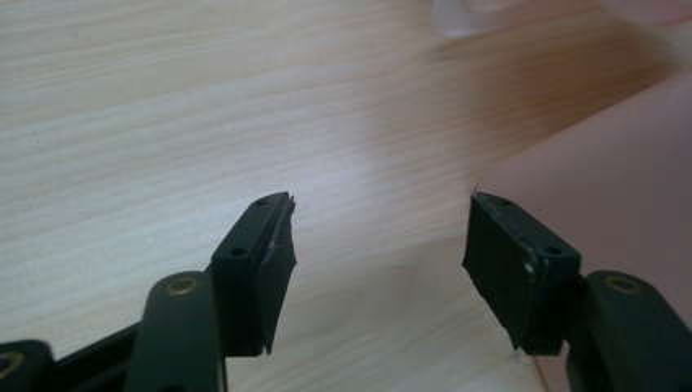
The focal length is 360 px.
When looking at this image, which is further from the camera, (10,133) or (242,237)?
(10,133)

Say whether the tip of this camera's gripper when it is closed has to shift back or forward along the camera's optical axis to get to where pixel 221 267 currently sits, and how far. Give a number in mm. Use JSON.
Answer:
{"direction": "back", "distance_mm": 42}

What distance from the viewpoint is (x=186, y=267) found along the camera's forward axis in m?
0.168

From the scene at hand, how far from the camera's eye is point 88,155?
0.550 ft

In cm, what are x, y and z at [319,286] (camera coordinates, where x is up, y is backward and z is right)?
(-4.5, -17.8, -1.4)

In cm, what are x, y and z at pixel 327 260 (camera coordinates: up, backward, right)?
(-3.3, -18.0, -1.0)

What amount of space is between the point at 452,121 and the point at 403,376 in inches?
5.57

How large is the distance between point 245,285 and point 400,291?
0.127 metres

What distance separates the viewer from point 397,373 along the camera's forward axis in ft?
0.582

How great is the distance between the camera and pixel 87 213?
6.44 inches

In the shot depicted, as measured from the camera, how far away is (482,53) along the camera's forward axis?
0.218m

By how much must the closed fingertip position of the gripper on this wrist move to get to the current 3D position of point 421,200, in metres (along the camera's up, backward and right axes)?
(0.005, -0.081, 0.032)

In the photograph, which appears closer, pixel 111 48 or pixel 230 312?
pixel 230 312

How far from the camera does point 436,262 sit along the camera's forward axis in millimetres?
191

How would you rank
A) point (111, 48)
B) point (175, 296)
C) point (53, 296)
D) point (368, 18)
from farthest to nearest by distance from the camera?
point (368, 18) > point (111, 48) > point (53, 296) > point (175, 296)

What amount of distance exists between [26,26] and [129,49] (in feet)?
0.152

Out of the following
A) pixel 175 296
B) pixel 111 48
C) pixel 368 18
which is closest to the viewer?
pixel 175 296

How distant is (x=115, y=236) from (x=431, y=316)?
16.0cm

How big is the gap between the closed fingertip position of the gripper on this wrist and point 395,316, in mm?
89

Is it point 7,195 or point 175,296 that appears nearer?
point 175,296

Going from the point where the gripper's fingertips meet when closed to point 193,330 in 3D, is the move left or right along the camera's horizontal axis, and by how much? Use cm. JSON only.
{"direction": "left", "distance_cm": 3.4}

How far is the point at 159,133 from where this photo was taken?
0.575 ft

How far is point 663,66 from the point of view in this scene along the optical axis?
9.56 inches

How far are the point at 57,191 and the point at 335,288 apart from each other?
138 millimetres

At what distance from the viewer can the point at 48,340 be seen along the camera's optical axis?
6.02 inches

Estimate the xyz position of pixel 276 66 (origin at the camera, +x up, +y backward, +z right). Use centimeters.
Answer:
(7.1, -19.3, -3.8)
